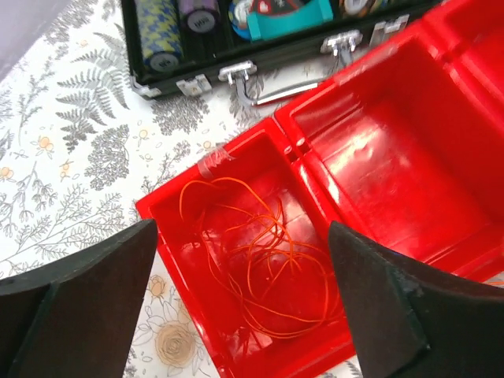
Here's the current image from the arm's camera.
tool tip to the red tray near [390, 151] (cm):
19
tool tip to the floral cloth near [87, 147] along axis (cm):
17
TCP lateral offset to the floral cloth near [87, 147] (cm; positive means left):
+17
